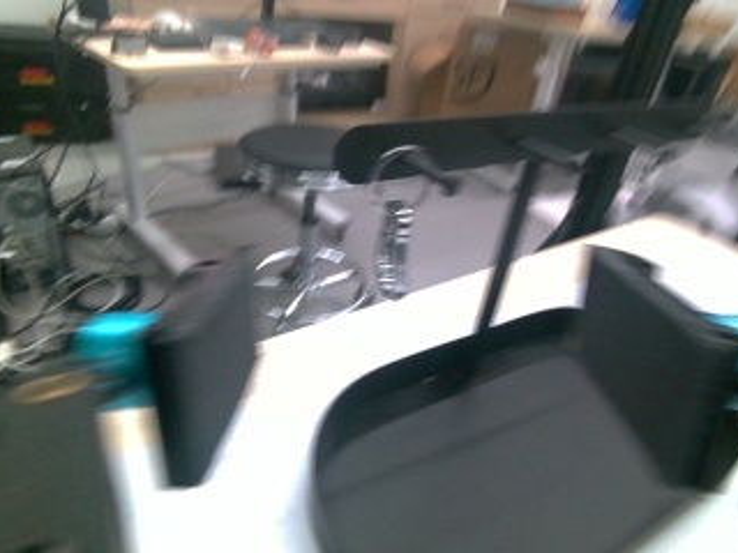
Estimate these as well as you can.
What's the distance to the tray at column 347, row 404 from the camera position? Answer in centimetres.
Around 30.0 cm.
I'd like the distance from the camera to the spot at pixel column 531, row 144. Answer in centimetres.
Around 24.0 cm.
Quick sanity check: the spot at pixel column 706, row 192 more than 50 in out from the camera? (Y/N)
Y.
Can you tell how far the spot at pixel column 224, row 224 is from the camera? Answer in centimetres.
Around 179.1 cm.
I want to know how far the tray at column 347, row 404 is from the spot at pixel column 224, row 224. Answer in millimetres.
Around 1594 mm.
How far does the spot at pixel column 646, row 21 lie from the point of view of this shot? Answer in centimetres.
Around 110.7 cm.
